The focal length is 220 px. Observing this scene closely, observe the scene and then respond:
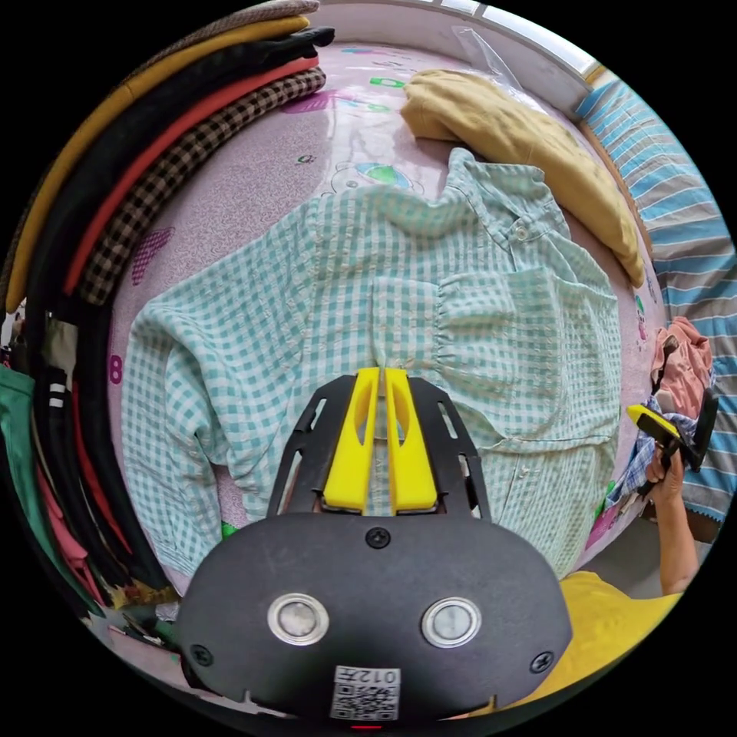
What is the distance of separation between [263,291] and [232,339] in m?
0.074

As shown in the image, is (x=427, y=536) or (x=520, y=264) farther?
(x=520, y=264)

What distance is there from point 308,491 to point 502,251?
0.405 meters

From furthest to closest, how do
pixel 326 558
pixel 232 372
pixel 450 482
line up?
pixel 232 372 > pixel 450 482 > pixel 326 558

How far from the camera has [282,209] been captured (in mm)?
244

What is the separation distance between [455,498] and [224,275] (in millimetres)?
340

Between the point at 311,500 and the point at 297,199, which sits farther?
the point at 297,199

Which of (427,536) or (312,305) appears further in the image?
(312,305)

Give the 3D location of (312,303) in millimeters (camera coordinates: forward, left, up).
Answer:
(244, 71, 85)

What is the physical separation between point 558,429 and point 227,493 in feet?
1.773

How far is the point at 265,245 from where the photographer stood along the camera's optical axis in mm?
239

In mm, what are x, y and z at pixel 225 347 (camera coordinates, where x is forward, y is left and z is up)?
(240, 189, 36)

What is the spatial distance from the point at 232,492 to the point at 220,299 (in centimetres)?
28.2

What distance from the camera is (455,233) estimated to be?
0.913ft

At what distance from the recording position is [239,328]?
0.778ft

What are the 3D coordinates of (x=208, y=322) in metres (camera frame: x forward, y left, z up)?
(0.239, 0.222, 0.071)

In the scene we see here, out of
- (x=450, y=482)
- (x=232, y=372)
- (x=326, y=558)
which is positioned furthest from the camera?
(x=232, y=372)

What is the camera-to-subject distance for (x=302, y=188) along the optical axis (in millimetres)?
246

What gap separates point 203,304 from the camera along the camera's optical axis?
0.783ft

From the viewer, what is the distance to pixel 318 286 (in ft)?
0.801

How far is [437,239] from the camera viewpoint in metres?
0.276

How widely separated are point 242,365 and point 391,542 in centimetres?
26.2

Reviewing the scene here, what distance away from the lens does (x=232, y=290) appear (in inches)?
9.64
